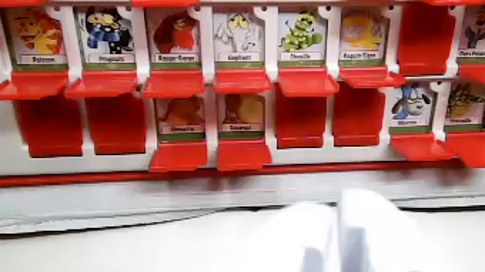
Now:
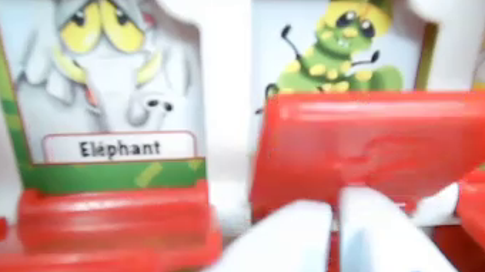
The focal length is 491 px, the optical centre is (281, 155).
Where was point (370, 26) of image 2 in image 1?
[310, 20]
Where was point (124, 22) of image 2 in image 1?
[244, 20]
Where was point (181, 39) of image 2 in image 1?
[259, 24]
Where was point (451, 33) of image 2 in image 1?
[331, 23]
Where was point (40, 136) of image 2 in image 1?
[218, 52]
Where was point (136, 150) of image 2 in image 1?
[243, 57]
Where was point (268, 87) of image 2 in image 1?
[282, 38]
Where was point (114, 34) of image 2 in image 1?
[241, 23]
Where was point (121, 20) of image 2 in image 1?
[243, 20]
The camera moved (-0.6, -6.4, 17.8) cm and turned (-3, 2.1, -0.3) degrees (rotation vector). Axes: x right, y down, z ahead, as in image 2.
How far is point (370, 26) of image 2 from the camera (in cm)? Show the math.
Same point in image 1: (310, 20)
Lens distortion: small
Corrected for the turn = (310, 20) rotated by (3, -2.1, 0.3) degrees = (293, -8)
Parallax in x = 293 - 370 = -77 px
Pixels from centre = 293 - 281 = 12 px
Depth = (focal length * move right - pixels from centre * move ahead) / parallax = (491 * (-0.6) - 12 * 17.8) / (-77) = (-294.6 - 213.6) / (-77) = -508.2 / (-77) = 6.6 cm
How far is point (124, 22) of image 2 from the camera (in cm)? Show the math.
Same point in image 1: (244, 20)
Lens distortion: small
Corrected for the turn = (244, 20) rotated by (3, -2.1, 0.3) degrees = (226, -9)
Parallax in x = 226 - 124 = 102 px
Pixels from centre = 226 - 281 = -55 px
Depth = (focal length * move right - pixels from centre * move ahead) / parallax = (491 * (-0.6) - (-55) * 17.8) / 102 = (-294.6 - (-979)) / 102 = 684.4 / 102 = 6.7 cm
